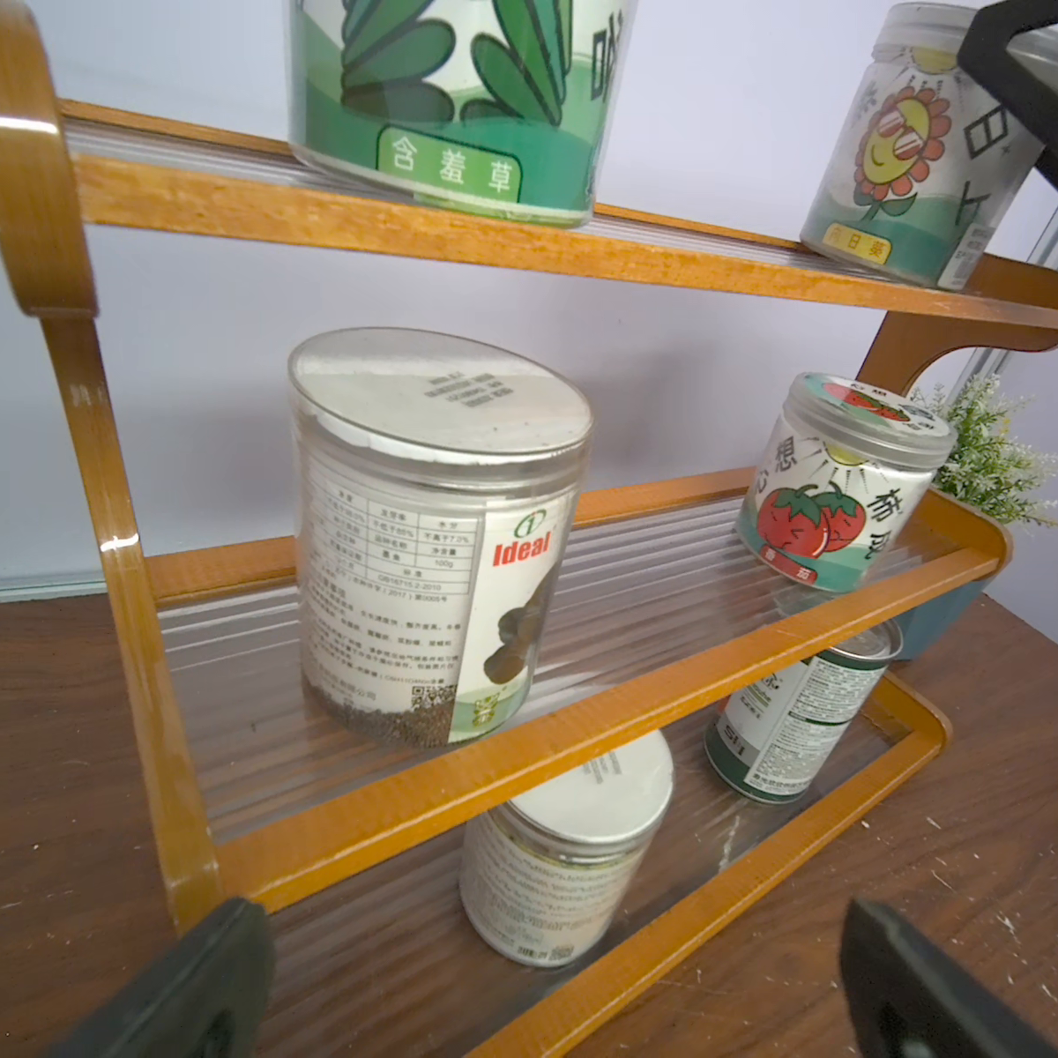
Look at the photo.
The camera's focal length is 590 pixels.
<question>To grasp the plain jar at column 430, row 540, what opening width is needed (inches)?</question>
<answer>around 2.9 inches</answer>
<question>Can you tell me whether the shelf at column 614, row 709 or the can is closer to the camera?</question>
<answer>the shelf</answer>
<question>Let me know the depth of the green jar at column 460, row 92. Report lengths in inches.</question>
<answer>around 4.9 inches</answer>
